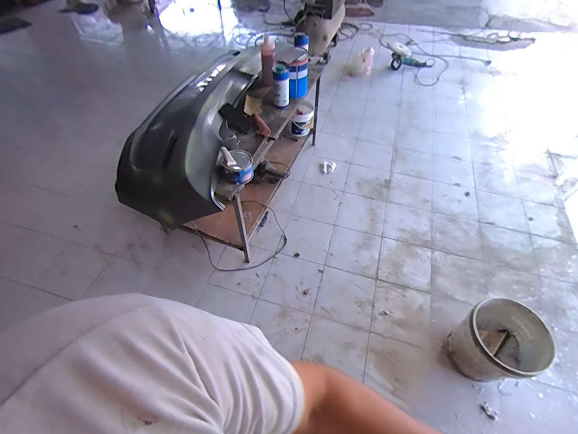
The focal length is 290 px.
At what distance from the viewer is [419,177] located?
214.8 cm

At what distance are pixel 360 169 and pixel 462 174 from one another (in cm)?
73.3

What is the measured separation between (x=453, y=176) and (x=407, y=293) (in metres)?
1.028

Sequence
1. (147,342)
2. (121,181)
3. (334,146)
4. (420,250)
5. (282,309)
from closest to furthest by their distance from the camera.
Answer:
(147,342), (121,181), (282,309), (420,250), (334,146)

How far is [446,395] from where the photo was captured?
4.405ft

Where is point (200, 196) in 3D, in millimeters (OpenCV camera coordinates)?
(-377, -89, 1254)

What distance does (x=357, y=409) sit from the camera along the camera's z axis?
348 millimetres

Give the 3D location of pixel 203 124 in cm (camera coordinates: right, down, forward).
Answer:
(-38.1, -41.1, 131.1)

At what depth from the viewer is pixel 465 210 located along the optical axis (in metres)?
1.943

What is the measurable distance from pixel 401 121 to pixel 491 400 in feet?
6.564

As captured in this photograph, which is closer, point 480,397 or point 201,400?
point 201,400

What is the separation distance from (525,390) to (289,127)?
191.7 cm

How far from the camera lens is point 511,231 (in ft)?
6.010

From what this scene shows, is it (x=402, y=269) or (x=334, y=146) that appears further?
(x=334, y=146)

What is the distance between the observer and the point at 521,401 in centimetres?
129.3

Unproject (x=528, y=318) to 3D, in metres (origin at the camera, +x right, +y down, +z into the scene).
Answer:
(1.020, 0.433, 1.251)

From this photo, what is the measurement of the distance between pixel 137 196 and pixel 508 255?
206.4 centimetres

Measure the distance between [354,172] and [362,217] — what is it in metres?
0.431

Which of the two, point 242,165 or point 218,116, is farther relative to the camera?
point 218,116

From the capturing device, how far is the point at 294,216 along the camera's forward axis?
192.5 cm

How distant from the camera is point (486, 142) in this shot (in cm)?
238.3

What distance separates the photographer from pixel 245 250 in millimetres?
1642

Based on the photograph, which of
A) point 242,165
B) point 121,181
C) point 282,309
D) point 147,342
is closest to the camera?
point 147,342
